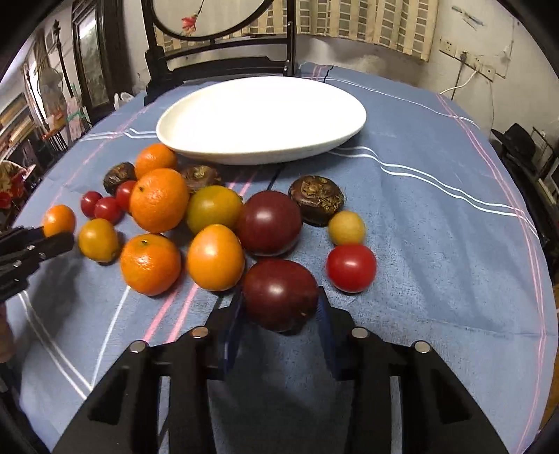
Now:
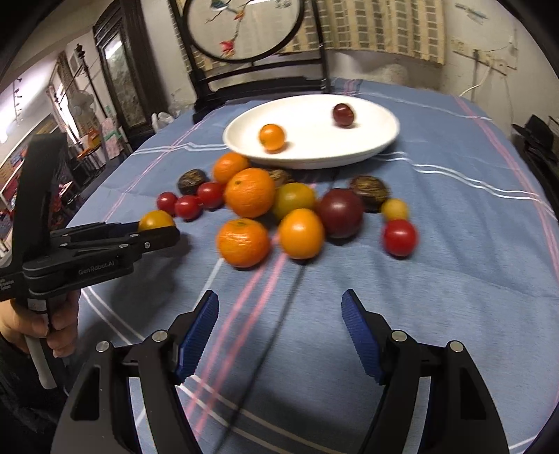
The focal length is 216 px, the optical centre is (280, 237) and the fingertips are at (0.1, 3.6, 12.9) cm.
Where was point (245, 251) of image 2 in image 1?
[148, 278]
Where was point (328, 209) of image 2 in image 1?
[254, 223]
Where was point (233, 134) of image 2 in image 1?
[167, 121]
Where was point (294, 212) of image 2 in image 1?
[207, 229]
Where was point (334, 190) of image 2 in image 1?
[267, 196]
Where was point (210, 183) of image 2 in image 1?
[130, 182]
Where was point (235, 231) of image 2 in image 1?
[136, 253]
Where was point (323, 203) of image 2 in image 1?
[249, 215]
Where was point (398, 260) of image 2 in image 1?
[344, 296]
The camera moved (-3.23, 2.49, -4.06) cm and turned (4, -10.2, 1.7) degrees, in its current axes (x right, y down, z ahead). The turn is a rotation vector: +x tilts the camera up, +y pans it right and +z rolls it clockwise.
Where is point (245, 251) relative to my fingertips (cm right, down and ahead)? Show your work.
In image 1: (148, 278)
Lens distortion: too large to triangulate
Depth by eye ≈ 16.1 cm
Right of the camera = (x - centre x) · depth / focal length = (245 - 280) · 16.1 / 216 = -2.6 cm
Down from the camera = (y - centre y) · depth / focal length = (251 - 237) · 16.1 / 216 = 1.0 cm
Offset = (right, down, depth) - fingertips = (-2.6, 1.0, 16.1) - (0.1, 3.6, 12.9) = (-2.7, -2.6, 3.2) cm
Between the fingers? no
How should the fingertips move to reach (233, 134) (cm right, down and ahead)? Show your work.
In image 1: (167, 121)
Lens distortion: too large to triangulate
Depth by eye ≈ 29.7 cm
Right of the camera ≈ -7.2 cm
Down from the camera ≈ -15.8 cm
Offset = (right, down, depth) - fingertips = (-7.2, -15.8, 29.7) - (0.1, 3.6, 12.9) = (-7.3, -19.4, 16.8) cm
Between the fingers? no
